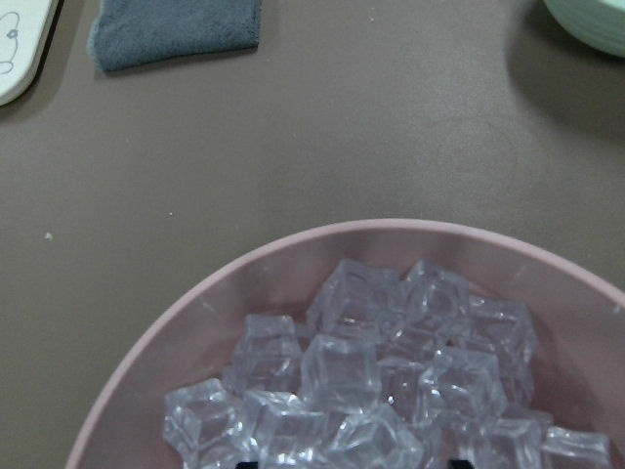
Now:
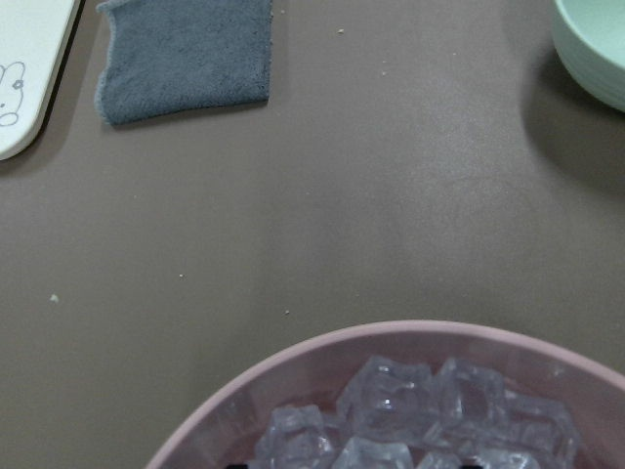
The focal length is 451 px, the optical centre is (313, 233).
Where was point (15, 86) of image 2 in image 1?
[9, 35]
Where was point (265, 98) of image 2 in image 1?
[254, 43]
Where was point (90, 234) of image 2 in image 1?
[83, 176]
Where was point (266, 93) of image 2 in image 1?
[255, 39]
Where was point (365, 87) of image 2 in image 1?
[354, 32]
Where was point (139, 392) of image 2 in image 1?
[130, 322]
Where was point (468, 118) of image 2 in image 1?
[453, 62]
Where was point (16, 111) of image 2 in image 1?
[10, 60]
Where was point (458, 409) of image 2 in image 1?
[423, 303]
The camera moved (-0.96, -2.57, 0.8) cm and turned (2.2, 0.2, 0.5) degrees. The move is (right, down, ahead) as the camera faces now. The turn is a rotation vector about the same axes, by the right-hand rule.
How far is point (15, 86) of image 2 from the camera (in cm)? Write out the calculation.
Match in image 1: (9, 35)
Lens distortion: small
Corrected for the turn = (9, 35) rotated by (-2.2, -0.2, -0.5) degrees = (10, 57)
Shift in y = 57 - 86 = -29 px
Pixels from centre = 57 - 233 = -176 px
Depth = (focal length · move down - pixels from centre · move ahead) / shift = (451 · (-2.57) - (-176) · 0.8) / (-29) = (-1159.07 - (-140.8)) / (-29) = -1018.27 / (-29) = 35.1 cm
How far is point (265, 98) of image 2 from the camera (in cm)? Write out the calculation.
Match in image 1: (254, 43)
Lens distortion: small
Corrected for the turn = (254, 43) rotated by (-2.2, -0.2, -0.5) degrees = (252, 64)
Shift in y = 64 - 98 = -34 px
Pixels from centre = 64 - 233 = -169 px
Depth = (focal length · move down - pixels from centre · move ahead) / shift = (451 · (-2.57) - (-169) · 0.8) / (-34) = (-1159.07 - (-135.2)) / (-34) = -1023.87 / (-34) = 30.1 cm
